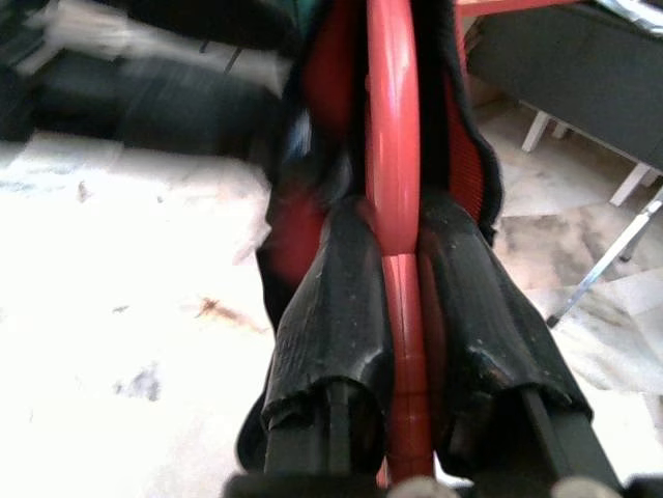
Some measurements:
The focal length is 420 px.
Tell me how far it is between the surface at x=396, y=126 and the surface at x=423, y=335. (in centimeters)
Answer: Approximately 3.5 cm
Between the surface at x=77, y=291 and the surface at x=400, y=24, what's closest to the camera?
Answer: The surface at x=400, y=24
Please report the distance between the lens and the surface at x=423, y=335. (in centimeters)
Answer: Approximately 6.8 cm
Tell me the distance between the surface at x=77, y=291 and the surface at x=400, y=24. (in centimeters)
Answer: Approximately 112.8 cm
how far away is the surface at x=138, y=404 from the camera in this shot
(in centimeters)
Answer: Approximately 83.2 cm
For the log: distance between the surface at x=138, y=404 and the surface at x=131, y=291 (centimeters)?
Answer: Approximately 29.3 cm
The surface at x=131, y=291 is how far from the camera (centimeters)?
Answer: Approximately 101.5 cm
